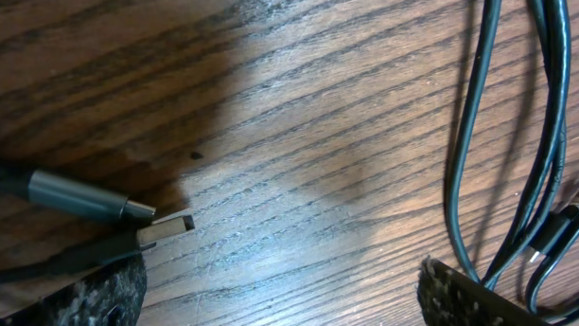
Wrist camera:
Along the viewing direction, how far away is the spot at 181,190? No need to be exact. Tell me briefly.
Close to 90 mm.
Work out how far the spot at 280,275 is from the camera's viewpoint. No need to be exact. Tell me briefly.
115 mm from the camera.
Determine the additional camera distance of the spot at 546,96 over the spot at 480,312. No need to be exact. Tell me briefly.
About 53 mm further away.
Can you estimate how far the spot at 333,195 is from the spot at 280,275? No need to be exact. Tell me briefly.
Roughly 37 mm in a straight line.
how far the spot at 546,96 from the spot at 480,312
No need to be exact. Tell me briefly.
The distance is about 98 mm.
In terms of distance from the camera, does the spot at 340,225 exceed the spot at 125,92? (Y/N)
Y.
